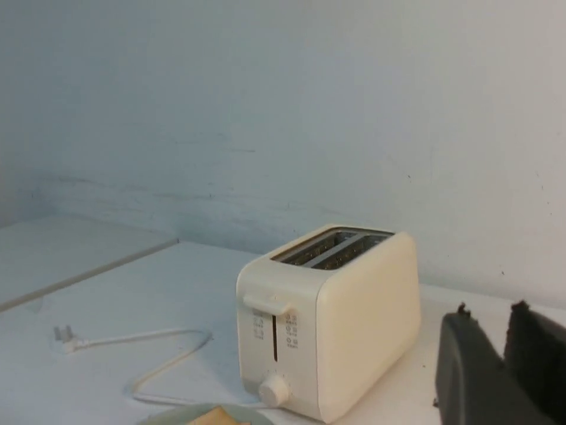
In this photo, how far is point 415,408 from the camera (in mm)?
589

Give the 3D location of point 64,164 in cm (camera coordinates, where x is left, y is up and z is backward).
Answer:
(63.5, 14.0, -156.1)

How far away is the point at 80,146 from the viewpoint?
1478mm

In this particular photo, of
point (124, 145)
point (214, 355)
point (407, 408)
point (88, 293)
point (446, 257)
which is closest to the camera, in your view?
point (407, 408)

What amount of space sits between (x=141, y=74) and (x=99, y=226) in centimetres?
47.9

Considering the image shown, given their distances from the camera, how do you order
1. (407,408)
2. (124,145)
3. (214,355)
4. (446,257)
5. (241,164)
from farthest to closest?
(124,145) > (241,164) > (446,257) > (214,355) > (407,408)

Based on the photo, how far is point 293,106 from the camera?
1009 millimetres

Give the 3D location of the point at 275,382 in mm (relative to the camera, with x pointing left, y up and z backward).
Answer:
(8, -179, -560)

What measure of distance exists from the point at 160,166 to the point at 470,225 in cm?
75.0

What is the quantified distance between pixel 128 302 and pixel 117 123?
56.5 centimetres

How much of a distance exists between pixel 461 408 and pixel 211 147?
44.05 inches

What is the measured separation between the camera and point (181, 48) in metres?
1.143

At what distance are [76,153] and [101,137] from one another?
0.140 m

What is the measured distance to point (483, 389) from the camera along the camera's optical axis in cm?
8.4

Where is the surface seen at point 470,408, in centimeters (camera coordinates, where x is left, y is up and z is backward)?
(-2.8, -2.9, -8.1)

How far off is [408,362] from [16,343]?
0.598m

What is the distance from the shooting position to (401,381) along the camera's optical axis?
2.113ft

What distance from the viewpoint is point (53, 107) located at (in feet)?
4.944

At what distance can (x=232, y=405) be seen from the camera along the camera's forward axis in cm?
59.9

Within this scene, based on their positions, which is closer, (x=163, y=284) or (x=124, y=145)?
(x=163, y=284)

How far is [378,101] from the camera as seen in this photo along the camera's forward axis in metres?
0.903

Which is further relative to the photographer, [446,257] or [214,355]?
[446,257]

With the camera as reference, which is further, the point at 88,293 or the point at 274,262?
the point at 88,293
